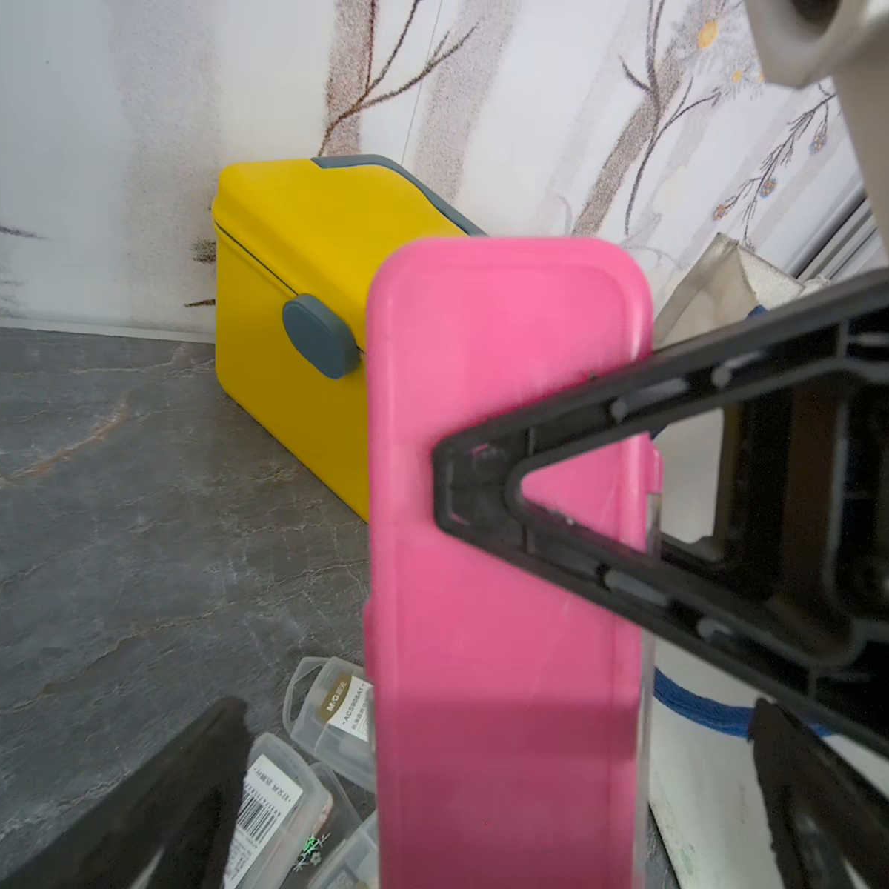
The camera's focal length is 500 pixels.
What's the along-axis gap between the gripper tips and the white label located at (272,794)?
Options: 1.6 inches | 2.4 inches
2.4 inches
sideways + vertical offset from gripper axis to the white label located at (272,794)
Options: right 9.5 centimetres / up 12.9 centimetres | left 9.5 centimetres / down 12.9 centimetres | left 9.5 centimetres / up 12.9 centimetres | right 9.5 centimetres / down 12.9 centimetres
left 9.5 centimetres / down 12.9 centimetres
